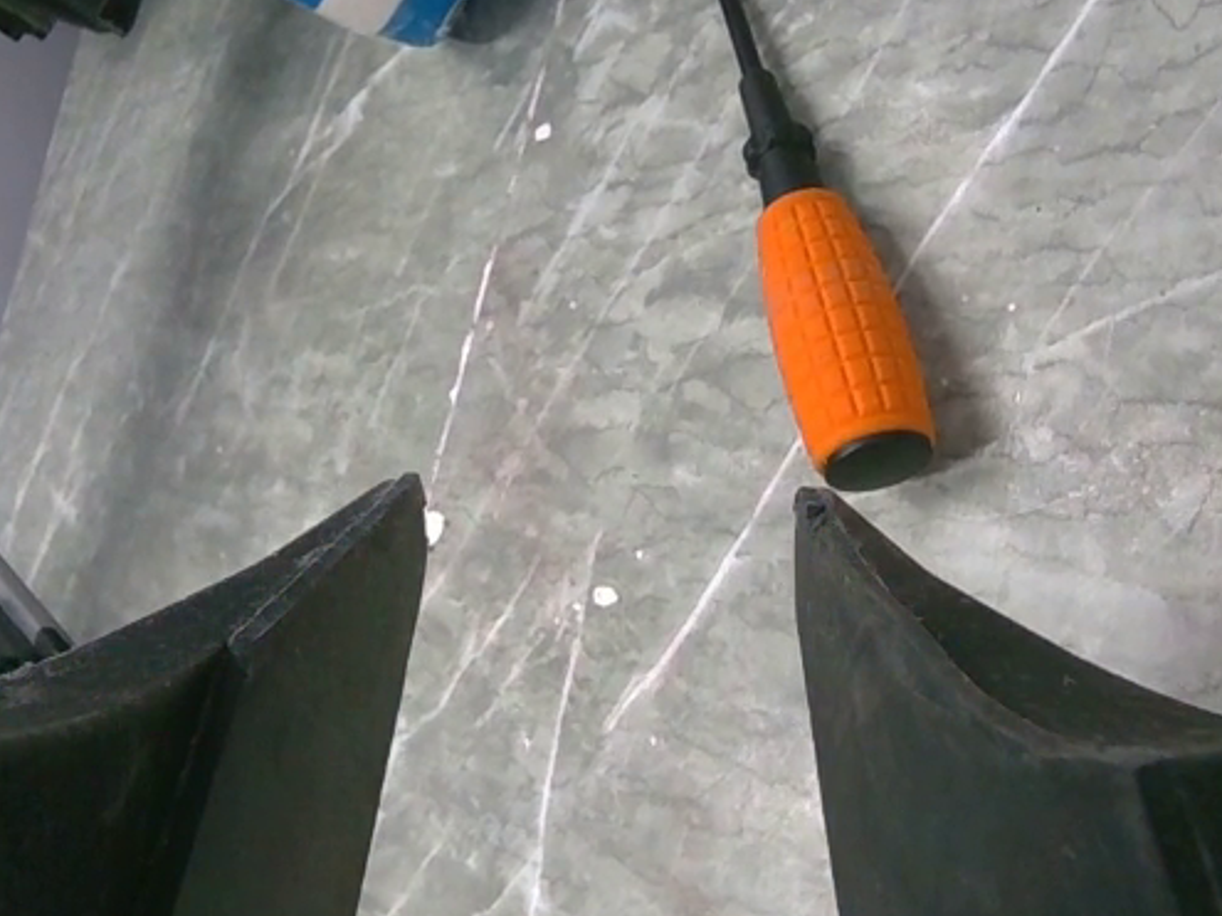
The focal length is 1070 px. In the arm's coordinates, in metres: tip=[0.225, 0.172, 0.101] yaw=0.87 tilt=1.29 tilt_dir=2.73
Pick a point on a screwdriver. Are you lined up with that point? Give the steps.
Screwdriver: pixel (838, 327)
Where the gripper would land if lowered vertically: (938, 564)
Offset right in the image ≈ -0.003 m
Offset up in the image ≈ 0.044 m
Image right, in the arm's axes = (cos(yaw), sin(yaw)) = (cos(0.87), sin(0.87)) = (0.645, 0.764)
Image up, in the arm's axes = (-sin(yaw), cos(yaw)) = (-0.764, 0.645)
Move = offset right * image right + offset up * image up = -0.003 * (0.645, 0.764) + 0.044 * (-0.764, 0.645) = (-0.036, 0.026) m
Goal = tip + move = (0.225, 0.172) + (-0.036, 0.026) = (0.189, 0.198) m
Distance to move = sqrt((-0.036)^2 + 0.026^2) = 0.044 m
Lined up (within 0.02 m)? 0.044 >= 0.02, so no
